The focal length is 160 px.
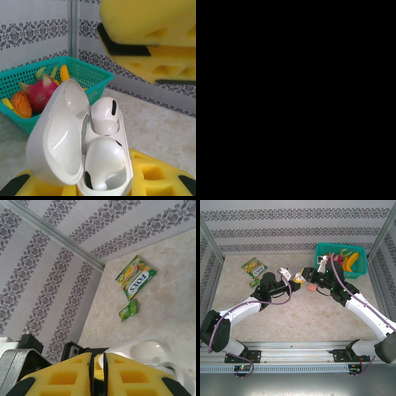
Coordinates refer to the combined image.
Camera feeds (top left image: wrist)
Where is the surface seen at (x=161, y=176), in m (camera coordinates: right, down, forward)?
(0.026, 0.032, 0.064)

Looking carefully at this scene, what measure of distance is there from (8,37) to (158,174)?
1.864ft

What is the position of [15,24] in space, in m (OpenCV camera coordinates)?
(-0.257, -0.229, 0.502)

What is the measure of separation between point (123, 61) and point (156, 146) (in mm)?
437

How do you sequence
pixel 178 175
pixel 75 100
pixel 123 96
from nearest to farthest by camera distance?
pixel 178 175 → pixel 75 100 → pixel 123 96

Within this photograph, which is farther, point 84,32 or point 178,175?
point 84,32

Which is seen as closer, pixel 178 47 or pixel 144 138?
pixel 178 47

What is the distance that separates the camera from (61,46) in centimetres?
71.9

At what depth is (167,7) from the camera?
0.124 ft

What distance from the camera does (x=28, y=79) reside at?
569 millimetres

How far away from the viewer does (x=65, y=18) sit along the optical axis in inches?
26.76

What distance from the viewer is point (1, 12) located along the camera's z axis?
0.457 meters

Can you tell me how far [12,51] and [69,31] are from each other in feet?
0.943

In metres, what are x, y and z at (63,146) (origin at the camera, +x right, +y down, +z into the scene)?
(-0.013, 0.018, 0.060)

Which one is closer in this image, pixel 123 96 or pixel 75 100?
pixel 75 100

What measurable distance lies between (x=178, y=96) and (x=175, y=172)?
647 mm

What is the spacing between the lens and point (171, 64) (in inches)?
2.53

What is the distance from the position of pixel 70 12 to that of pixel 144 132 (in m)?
0.568

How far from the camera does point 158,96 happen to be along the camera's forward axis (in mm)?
677

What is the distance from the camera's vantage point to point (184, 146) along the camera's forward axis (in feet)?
1.474

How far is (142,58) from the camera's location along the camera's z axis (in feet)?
0.197

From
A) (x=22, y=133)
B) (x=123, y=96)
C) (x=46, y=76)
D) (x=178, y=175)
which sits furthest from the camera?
(x=123, y=96)

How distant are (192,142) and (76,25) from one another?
2.075ft
